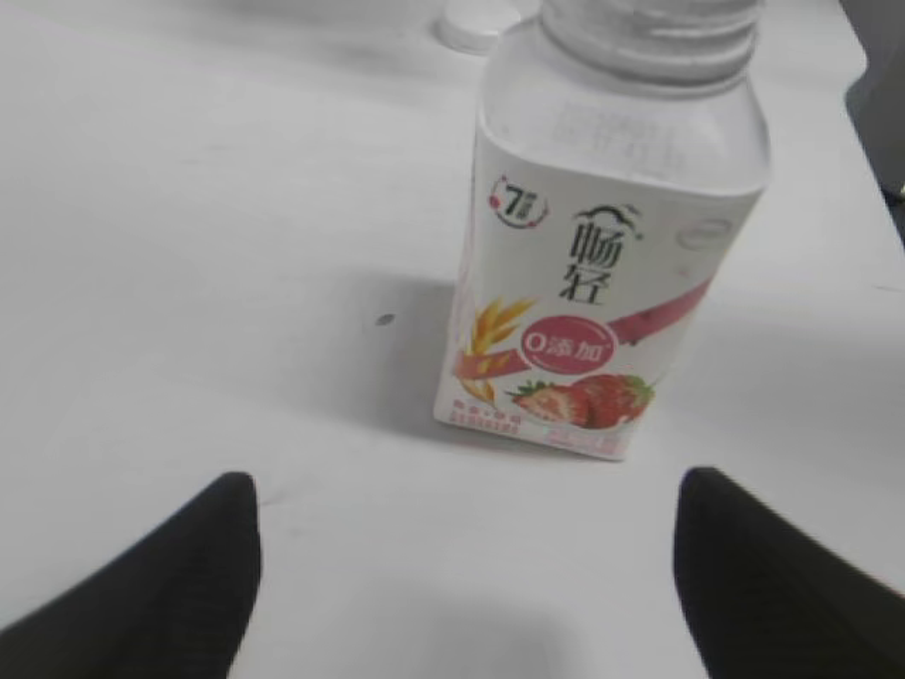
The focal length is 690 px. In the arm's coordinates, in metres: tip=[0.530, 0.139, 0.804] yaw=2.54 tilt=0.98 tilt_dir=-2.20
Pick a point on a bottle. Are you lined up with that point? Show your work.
Bottle: pixel (610, 241)
Going straight down, the gripper lands at: (453, 592)
Gap right in the picture ≈ 0.025 m
Gap up in the picture ≈ 0.044 m
Picture right, in the arm's axes = (cos(yaw), sin(yaw)) = (cos(2.54), sin(2.54)) = (-0.824, 0.566)
Picture up, in the arm's axes = (-sin(yaw), cos(yaw)) = (-0.566, -0.824)
Move = gap right · picture right + gap up · picture up = 0.025 · (-0.824, 0.566) + 0.044 · (-0.566, -0.824) = (-0.046, -0.022) m
Target = tip + move = (0.530, 0.139) + (-0.046, -0.022) = (0.484, 0.117) m
Distance to move = √((-0.046)² + (-0.022)²) = 0.051 m
Lined up (within 0.02 m)? 0.051 ≥ 0.02, so no
